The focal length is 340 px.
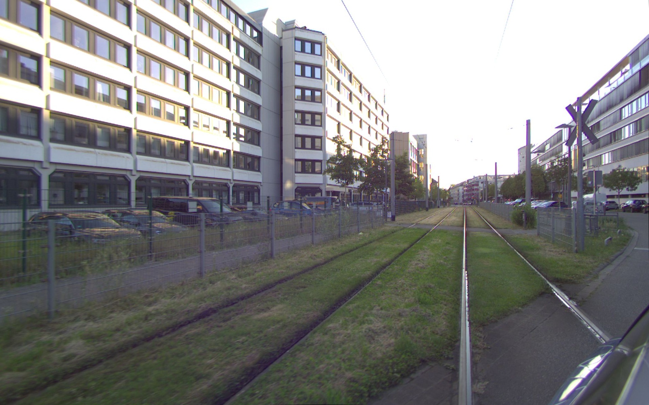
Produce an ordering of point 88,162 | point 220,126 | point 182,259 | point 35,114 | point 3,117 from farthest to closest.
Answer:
point 220,126 > point 88,162 > point 35,114 > point 3,117 > point 182,259

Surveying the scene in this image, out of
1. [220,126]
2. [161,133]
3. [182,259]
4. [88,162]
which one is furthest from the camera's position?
[220,126]

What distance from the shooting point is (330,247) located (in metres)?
10.3

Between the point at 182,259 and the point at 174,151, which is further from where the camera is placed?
the point at 174,151

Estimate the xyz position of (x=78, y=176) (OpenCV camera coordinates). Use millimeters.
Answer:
(-19351, -1711, 26902)

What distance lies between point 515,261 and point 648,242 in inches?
320

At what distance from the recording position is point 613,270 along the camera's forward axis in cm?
707

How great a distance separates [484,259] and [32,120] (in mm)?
25756

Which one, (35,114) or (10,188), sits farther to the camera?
(35,114)

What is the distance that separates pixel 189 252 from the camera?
9.51 meters

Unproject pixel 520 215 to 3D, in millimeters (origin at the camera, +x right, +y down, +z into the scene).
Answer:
(11136, 895, 18629)

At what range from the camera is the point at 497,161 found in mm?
44713

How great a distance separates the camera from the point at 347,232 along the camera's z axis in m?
14.6

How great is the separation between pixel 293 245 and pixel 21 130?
67.3ft

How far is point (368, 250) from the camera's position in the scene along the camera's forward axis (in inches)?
384

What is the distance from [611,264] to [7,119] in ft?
91.8

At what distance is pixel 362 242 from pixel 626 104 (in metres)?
66.7

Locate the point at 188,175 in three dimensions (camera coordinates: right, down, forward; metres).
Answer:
(-12.41, -2.08, 31.68)

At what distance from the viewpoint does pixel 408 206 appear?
40.7m

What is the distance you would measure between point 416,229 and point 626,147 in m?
59.3

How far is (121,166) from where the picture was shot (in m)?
25.3

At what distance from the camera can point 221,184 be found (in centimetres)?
3616
